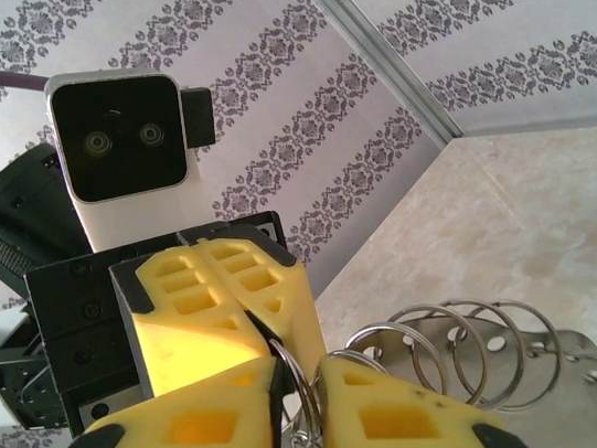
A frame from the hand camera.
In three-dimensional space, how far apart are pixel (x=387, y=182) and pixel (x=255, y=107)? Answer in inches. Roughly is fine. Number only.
11
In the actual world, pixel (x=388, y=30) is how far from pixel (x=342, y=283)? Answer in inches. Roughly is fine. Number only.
17
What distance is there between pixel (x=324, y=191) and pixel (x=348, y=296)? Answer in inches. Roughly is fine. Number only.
8
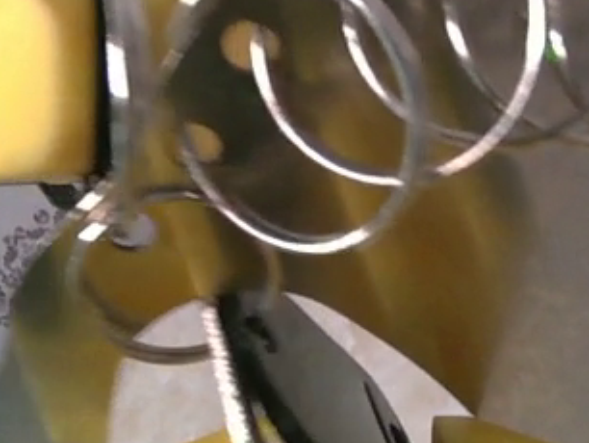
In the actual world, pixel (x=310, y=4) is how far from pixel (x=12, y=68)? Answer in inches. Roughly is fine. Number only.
1
